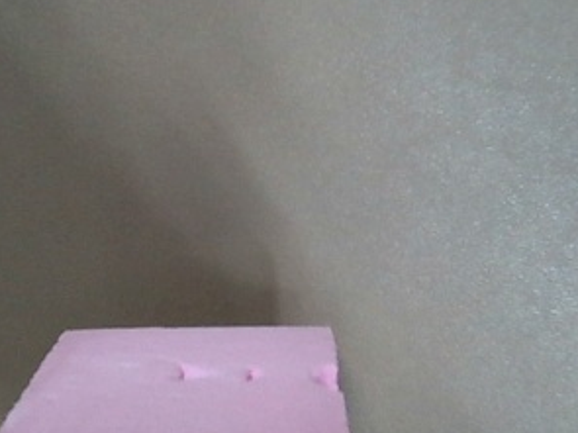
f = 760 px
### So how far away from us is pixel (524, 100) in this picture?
about 189 millimetres

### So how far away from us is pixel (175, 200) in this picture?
about 193 millimetres

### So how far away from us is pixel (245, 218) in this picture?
about 194 millimetres

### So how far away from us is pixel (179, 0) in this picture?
about 183 millimetres

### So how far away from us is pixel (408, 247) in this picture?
about 197 millimetres

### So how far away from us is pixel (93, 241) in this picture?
about 195 millimetres

